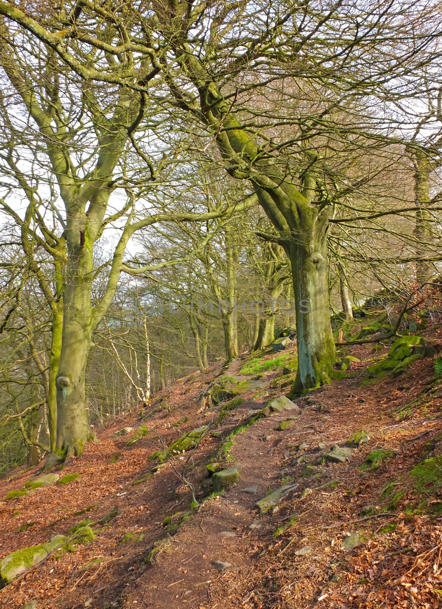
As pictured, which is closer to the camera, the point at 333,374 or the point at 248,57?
the point at 248,57

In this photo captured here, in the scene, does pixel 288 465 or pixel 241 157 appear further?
pixel 241 157

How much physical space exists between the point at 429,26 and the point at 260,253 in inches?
489

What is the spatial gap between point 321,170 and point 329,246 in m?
2.09

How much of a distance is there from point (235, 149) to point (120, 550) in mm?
6491

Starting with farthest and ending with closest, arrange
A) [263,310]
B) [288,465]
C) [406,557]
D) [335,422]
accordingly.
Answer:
1. [263,310]
2. [335,422]
3. [288,465]
4. [406,557]

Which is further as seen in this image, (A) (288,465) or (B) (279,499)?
(A) (288,465)

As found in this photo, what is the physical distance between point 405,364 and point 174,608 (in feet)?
15.5

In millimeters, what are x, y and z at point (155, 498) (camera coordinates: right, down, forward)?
(-900, 2680, 5277)

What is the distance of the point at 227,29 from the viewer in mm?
5539

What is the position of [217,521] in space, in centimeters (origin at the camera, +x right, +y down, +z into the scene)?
(-4, 209, 368)

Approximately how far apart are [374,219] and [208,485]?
5.79 meters

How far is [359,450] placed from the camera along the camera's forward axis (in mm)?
3938

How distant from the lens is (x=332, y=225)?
7773 mm

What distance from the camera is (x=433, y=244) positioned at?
19.2ft

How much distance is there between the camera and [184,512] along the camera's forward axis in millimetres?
4246

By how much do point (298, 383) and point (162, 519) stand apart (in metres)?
3.64

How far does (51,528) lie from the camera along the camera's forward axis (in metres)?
5.53

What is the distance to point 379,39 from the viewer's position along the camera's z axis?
4.93 m

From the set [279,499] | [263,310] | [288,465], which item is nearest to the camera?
[279,499]

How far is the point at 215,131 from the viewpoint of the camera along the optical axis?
5.46m

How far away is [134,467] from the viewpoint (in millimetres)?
7473

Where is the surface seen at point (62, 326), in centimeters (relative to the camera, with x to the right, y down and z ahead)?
(-416, 57, 1000)
